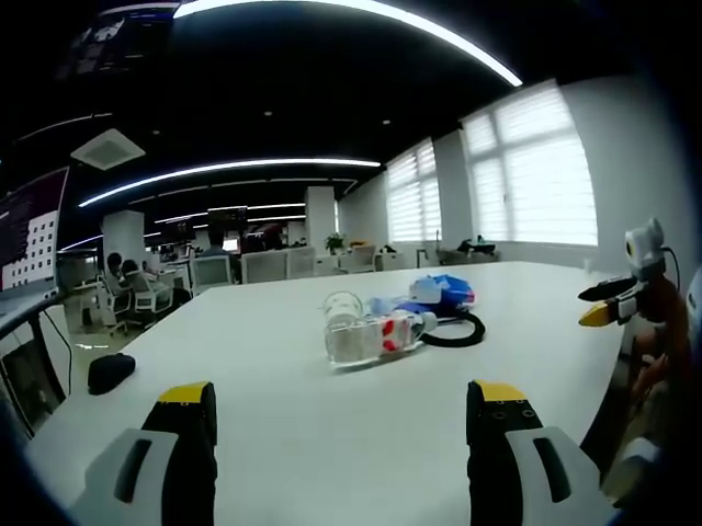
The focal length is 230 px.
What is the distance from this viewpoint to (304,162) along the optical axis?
4.200m

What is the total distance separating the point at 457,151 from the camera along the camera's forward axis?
9.005 ft

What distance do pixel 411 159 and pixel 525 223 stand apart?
2779mm

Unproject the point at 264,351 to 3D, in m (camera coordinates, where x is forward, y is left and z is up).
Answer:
(0.349, 0.132, -0.118)

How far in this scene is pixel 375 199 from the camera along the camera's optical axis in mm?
5468

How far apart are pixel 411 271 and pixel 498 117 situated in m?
2.564

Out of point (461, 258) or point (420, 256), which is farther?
point (420, 256)

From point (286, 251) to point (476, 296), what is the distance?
1694mm

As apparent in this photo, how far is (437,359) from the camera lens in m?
0.291

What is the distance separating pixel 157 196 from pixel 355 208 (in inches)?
209.59

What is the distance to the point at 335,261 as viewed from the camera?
3.373m

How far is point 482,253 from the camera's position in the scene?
2.222 meters

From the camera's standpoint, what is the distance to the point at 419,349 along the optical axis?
1.090ft

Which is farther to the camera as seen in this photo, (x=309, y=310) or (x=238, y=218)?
(x=238, y=218)

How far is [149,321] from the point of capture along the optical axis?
2.256m

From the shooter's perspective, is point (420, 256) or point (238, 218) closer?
point (238, 218)

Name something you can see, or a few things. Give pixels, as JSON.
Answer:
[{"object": "clear bottle", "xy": [368, 338]}]

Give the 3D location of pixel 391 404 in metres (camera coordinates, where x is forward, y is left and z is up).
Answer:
(0.209, -0.046, -0.128)
